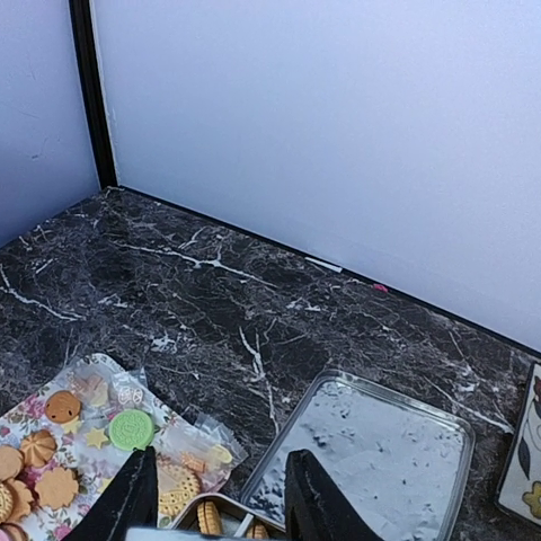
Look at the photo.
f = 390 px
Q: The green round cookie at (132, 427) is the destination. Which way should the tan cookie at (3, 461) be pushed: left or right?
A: right
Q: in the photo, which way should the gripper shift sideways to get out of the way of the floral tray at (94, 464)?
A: right
